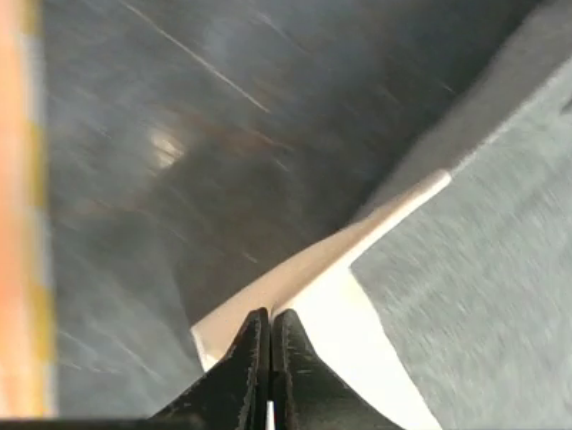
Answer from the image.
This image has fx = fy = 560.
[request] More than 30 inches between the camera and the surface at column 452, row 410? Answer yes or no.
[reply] no
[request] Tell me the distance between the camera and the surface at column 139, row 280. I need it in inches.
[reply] 7.9 inches
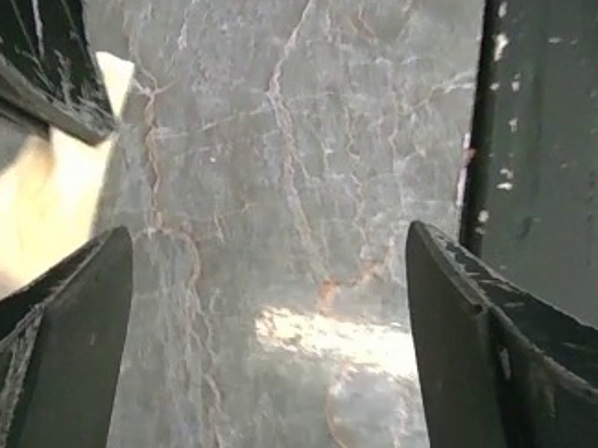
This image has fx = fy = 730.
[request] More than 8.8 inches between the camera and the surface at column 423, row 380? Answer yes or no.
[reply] no
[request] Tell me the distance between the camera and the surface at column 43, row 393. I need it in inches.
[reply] 3.8 inches
